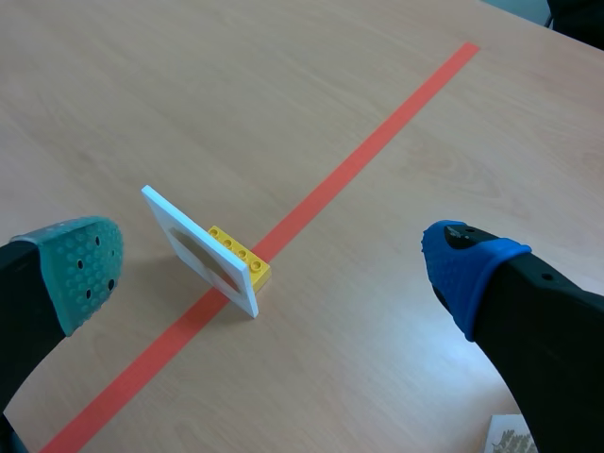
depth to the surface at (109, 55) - 461 millimetres
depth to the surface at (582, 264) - 324 millimetres
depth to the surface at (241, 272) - 227 millimetres
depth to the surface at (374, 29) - 479 millimetres
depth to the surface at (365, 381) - 280 millimetres
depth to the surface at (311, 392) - 277 millimetres
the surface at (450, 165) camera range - 375 millimetres
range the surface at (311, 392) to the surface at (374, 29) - 440 millimetres
